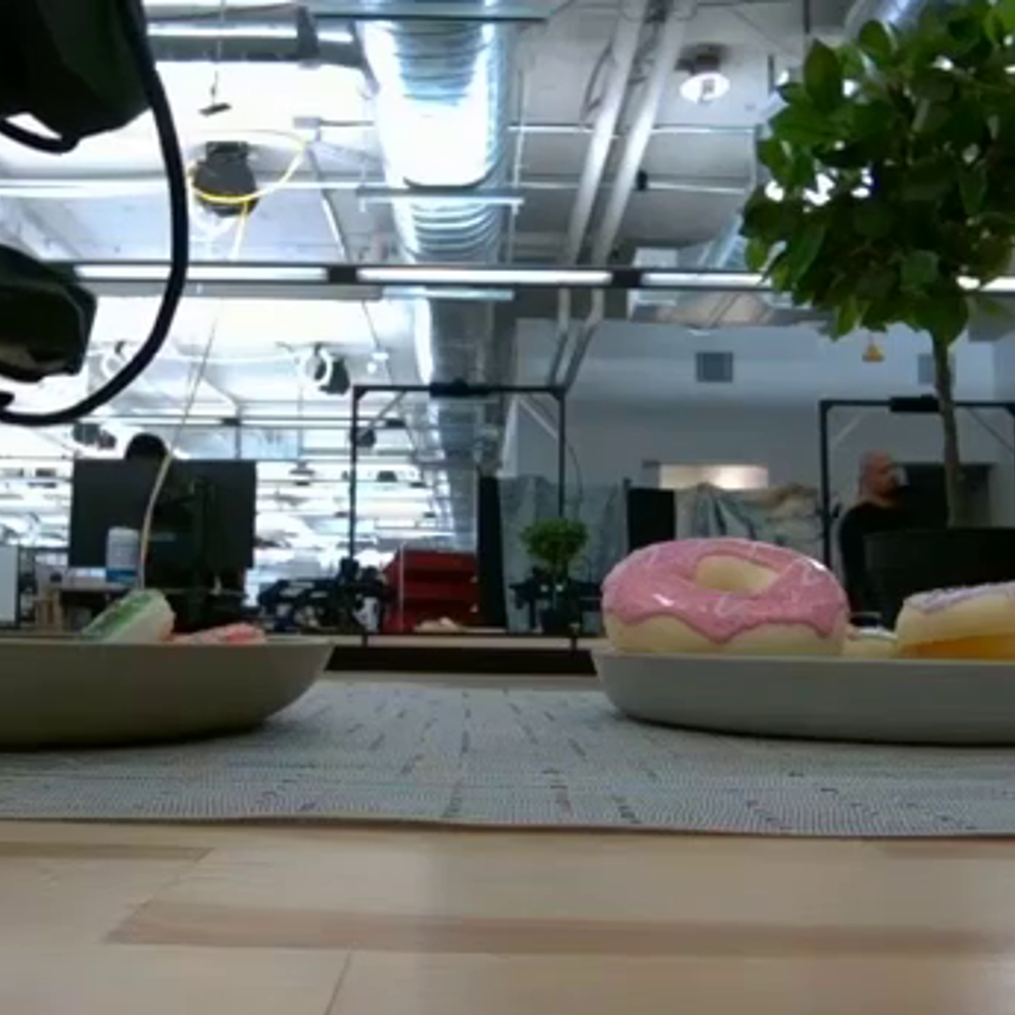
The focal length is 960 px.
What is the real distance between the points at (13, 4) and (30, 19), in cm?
0.6
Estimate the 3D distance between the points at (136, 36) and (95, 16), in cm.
2.3
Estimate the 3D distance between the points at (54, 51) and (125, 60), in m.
0.033
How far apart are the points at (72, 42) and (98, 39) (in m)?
0.015
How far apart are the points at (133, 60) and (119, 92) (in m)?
0.017
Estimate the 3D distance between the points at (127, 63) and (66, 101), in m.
0.026
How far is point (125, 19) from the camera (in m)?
0.313
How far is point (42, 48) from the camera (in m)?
0.282
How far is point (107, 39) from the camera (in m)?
0.303
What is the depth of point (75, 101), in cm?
30.1
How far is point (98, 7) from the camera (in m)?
0.299
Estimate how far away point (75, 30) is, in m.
0.287
